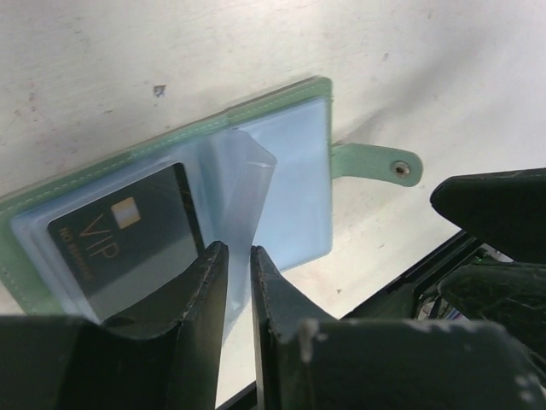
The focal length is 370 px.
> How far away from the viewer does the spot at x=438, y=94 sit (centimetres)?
It's roughly 25.6 centimetres from the lens.
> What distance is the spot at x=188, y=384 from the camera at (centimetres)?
Around 6.8 centimetres.
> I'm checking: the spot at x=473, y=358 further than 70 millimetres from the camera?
no
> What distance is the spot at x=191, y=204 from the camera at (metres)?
It's 0.156 metres away.
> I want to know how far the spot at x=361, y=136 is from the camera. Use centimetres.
22.4 centimetres, roughly.
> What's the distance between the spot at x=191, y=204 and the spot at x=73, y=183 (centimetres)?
Approximately 4.7 centimetres.
